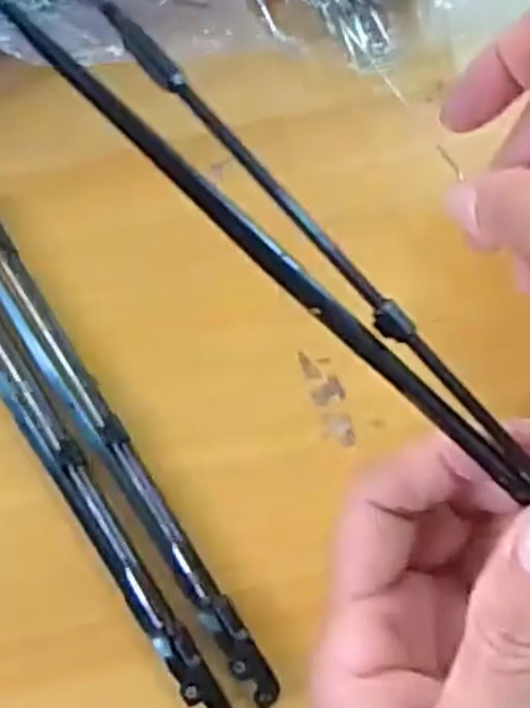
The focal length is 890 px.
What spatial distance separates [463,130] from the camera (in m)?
0.25

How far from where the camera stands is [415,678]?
0.704ft

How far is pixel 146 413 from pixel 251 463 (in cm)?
3.6

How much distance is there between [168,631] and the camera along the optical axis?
0.25m

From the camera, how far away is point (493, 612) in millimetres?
205

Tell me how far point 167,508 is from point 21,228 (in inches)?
4.05

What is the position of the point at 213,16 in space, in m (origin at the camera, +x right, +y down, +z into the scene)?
(-0.017, -0.109, 0.278)

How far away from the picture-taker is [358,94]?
0.936 feet

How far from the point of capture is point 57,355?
280 millimetres

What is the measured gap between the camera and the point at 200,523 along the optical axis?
262 millimetres

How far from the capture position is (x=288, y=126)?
0.927 feet

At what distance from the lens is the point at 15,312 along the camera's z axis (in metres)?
0.28

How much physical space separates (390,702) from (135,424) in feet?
0.35

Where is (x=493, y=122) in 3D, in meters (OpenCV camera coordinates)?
(0.066, -0.067, 0.247)

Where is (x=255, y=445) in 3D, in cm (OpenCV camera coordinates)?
(-0.3, 2.6, 26.8)

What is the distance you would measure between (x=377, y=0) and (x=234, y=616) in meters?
0.20
